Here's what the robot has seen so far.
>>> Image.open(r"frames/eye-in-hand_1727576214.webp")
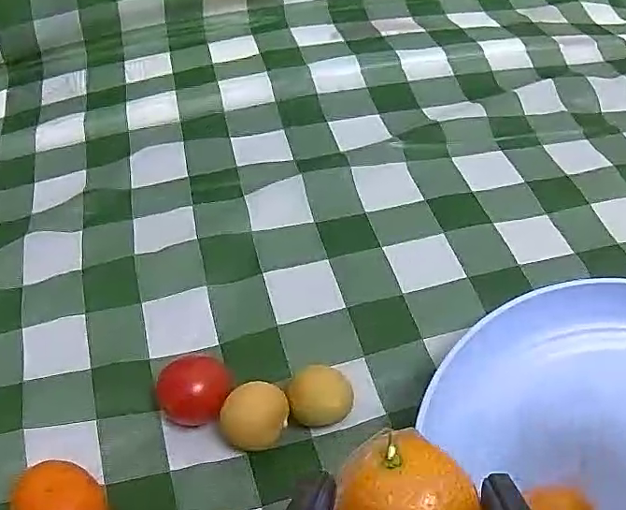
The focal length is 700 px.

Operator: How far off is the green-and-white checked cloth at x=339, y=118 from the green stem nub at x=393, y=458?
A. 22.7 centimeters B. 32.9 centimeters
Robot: B. 32.9 centimeters
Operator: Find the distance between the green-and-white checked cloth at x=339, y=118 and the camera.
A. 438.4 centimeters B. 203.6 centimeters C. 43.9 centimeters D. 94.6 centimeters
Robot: C. 43.9 centimeters
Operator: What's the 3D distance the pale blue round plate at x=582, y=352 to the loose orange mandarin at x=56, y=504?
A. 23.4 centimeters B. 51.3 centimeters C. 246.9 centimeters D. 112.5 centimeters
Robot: A. 23.4 centimeters
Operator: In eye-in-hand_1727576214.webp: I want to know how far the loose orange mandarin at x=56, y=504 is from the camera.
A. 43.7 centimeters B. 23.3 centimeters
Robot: B. 23.3 centimeters
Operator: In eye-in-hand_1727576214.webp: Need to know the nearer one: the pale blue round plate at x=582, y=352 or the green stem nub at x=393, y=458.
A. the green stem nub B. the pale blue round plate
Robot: A. the green stem nub
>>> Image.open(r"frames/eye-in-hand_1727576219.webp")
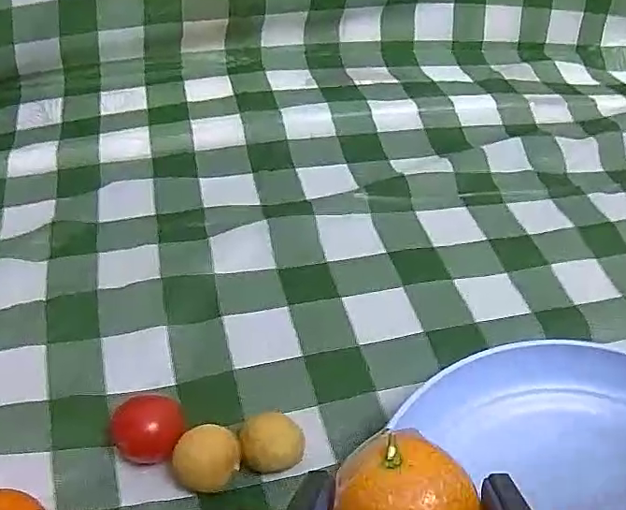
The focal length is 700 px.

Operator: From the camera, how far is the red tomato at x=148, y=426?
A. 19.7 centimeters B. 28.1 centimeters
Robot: B. 28.1 centimeters
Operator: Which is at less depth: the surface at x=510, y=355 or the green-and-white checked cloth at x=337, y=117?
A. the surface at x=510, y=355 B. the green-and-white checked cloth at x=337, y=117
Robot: A. the surface at x=510, y=355
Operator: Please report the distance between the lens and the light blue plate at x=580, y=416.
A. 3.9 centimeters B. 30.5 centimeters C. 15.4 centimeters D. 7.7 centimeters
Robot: B. 30.5 centimeters
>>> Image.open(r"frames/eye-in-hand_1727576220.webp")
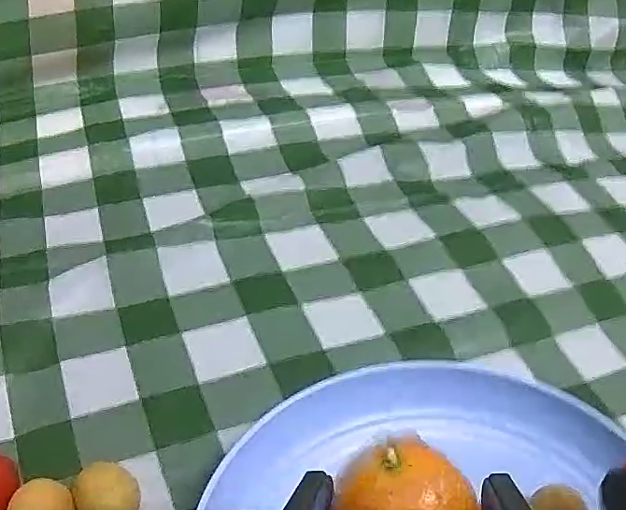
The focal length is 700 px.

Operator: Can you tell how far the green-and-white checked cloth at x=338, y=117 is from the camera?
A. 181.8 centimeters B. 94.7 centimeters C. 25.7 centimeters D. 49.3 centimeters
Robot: D. 49.3 centimeters
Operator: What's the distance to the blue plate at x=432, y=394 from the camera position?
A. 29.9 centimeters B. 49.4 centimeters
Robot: A. 29.9 centimeters
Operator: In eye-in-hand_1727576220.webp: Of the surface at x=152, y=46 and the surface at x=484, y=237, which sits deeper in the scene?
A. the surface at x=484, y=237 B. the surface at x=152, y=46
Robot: B. the surface at x=152, y=46
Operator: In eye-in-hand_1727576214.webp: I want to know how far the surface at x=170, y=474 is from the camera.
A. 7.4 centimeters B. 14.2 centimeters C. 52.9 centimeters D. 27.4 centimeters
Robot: D. 27.4 centimeters
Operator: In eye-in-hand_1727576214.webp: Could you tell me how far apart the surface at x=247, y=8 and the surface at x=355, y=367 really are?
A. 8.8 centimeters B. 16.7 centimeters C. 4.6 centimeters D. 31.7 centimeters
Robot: D. 31.7 centimeters
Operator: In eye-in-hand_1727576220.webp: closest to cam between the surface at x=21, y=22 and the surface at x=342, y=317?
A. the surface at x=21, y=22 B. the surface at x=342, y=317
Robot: B. the surface at x=342, y=317
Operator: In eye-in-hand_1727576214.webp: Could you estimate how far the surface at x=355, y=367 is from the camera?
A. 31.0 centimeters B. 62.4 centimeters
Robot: A. 31.0 centimeters
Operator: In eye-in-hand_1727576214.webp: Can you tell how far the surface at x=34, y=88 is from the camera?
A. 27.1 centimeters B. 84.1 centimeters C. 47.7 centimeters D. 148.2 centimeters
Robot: C. 47.7 centimeters
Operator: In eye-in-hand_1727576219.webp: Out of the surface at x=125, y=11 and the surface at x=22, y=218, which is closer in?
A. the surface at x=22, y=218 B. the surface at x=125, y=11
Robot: A. the surface at x=22, y=218
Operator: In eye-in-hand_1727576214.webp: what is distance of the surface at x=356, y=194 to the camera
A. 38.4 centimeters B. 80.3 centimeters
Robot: A. 38.4 centimeters
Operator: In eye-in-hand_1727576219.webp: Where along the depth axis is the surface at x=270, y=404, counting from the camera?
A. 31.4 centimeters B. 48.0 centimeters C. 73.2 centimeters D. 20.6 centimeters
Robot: A. 31.4 centimeters
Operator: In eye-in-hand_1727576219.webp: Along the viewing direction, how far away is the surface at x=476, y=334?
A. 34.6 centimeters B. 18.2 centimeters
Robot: A. 34.6 centimeters
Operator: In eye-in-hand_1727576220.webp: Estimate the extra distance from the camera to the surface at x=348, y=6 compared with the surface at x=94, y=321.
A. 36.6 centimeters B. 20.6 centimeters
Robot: B. 20.6 centimeters
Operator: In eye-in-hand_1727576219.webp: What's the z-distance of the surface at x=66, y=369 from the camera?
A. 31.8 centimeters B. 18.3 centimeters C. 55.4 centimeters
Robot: A. 31.8 centimeters
